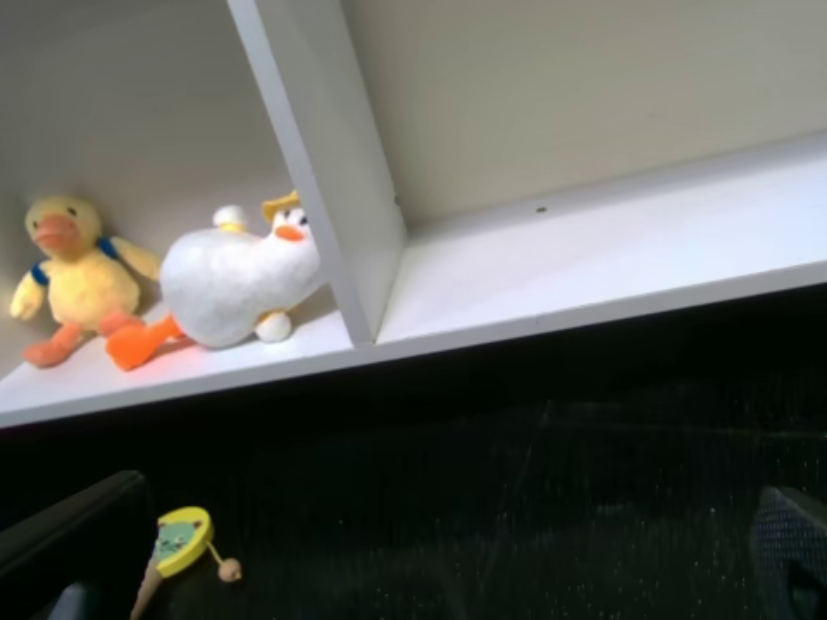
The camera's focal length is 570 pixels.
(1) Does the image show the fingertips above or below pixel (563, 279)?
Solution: below
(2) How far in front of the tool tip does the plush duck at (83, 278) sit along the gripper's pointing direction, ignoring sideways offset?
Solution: 316 mm
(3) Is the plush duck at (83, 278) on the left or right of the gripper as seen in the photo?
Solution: left
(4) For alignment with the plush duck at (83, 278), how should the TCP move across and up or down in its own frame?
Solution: 268 mm to the left, 106 mm down
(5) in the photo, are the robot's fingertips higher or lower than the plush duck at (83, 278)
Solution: lower
